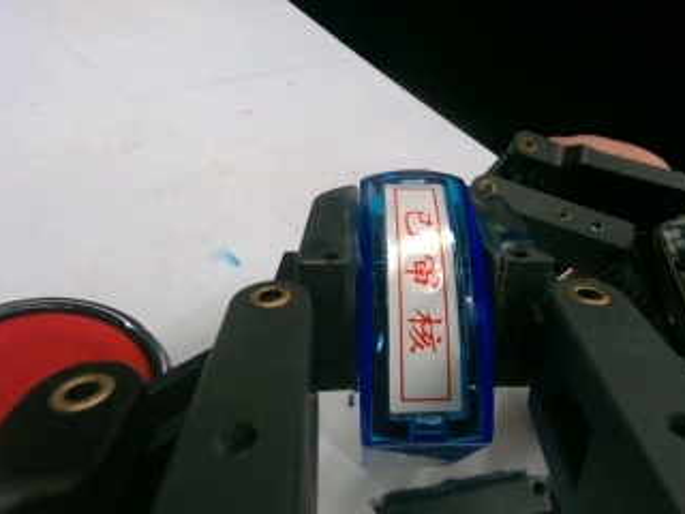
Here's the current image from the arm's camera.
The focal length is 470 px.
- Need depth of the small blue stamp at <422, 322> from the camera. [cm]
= 8.6
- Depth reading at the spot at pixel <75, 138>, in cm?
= 23.6
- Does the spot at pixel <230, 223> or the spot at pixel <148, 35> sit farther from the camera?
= spot at pixel <148, 35>
